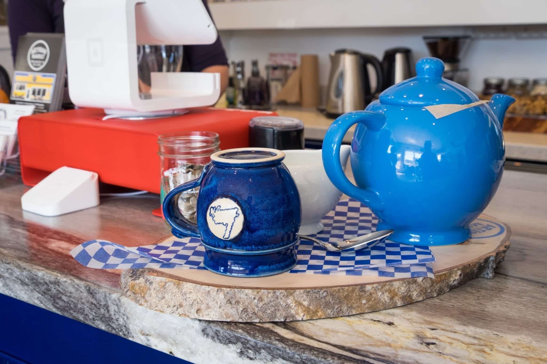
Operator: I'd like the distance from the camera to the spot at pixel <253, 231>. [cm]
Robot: 81.5
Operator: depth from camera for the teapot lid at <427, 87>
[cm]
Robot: 90.0
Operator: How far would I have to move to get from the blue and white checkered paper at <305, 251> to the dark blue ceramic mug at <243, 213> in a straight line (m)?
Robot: 0.120
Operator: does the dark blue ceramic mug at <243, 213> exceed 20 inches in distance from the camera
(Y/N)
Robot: Y
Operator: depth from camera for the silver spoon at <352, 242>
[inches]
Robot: 35.3
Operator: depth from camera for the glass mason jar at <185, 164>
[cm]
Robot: 103.3
